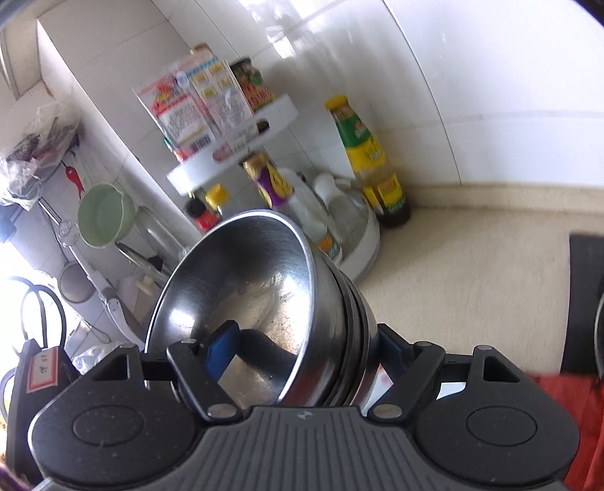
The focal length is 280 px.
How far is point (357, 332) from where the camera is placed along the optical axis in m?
0.11

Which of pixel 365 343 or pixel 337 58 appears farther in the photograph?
pixel 337 58

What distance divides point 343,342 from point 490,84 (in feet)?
1.37

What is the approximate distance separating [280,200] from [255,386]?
0.28 m

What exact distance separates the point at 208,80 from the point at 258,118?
87 millimetres

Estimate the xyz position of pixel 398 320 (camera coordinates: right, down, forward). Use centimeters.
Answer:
(13.8, 8.6, 38.7)

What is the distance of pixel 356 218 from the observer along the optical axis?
50.7cm

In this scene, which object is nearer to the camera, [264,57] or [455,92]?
[455,92]

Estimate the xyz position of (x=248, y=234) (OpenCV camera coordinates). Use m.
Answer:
(-0.030, -0.015, 0.153)

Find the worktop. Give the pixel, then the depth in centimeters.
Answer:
(472, 272), 36.6 centimeters

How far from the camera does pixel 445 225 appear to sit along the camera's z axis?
46.0 centimetres

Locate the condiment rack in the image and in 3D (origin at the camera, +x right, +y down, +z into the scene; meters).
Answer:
[234,151], at (-0.092, -0.146, 0.347)

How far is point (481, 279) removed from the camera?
0.35 metres

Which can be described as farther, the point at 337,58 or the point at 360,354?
the point at 337,58

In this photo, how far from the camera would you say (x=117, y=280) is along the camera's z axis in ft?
2.20

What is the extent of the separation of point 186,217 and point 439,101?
543 mm

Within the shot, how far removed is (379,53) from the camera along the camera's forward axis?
340 millimetres

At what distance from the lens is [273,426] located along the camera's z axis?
51 mm

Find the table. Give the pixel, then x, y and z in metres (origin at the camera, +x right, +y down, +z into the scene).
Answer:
(453,272), at (0.228, 0.017, 0.387)

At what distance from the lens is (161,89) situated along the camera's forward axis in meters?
0.27
